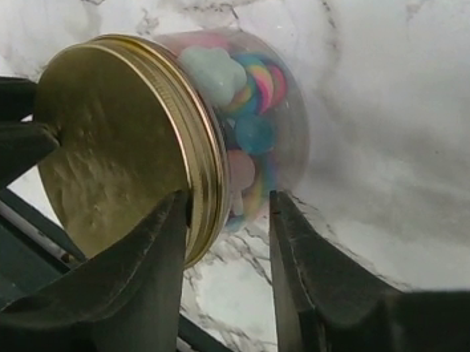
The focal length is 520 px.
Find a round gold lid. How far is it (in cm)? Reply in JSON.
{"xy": [132, 126], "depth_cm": 15.8}
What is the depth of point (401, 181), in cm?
17.8
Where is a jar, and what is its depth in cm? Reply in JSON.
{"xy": [197, 113], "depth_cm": 15.2}
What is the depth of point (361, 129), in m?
0.184
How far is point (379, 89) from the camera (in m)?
0.177
